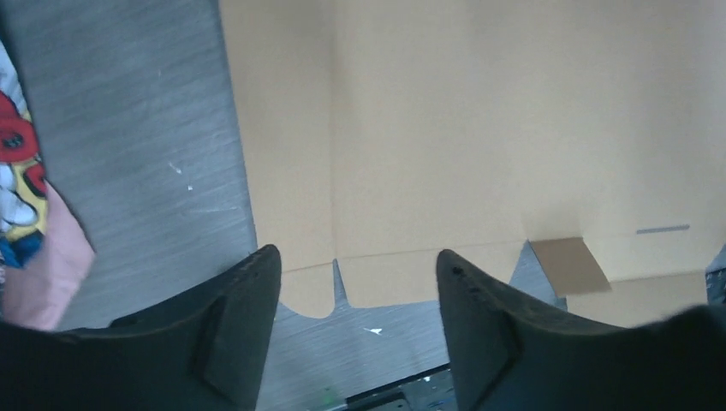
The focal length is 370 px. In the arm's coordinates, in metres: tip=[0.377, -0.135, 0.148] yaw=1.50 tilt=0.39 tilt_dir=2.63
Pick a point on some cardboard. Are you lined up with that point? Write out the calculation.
Cardboard: at (462, 124)
Going straight down, the gripper lands at: (327, 141)
Gap right in the picture ≈ 0.100 m
Gap up in the picture ≈ 0.008 m
Picture right, in the arm's axes = (cos(yaw), sin(yaw)) = (cos(1.50), sin(1.50)) = (0.071, 0.997)
Picture up, in the arm's axes = (-sin(yaw), cos(yaw)) = (-0.997, 0.071)
Move = gap right × picture right + gap up × picture up = 0.100 × (0.071, 0.997) + 0.008 × (-0.997, 0.071) = (-0.001, 0.100) m
Target = tip + move = (0.377, -0.135) + (-0.001, 0.100) = (0.376, -0.035) m
Distance to move = √((-0.001)² + 0.100²) = 0.100 m
Lined up (within 0.02 m)? 0.100 ≥ 0.02, so no
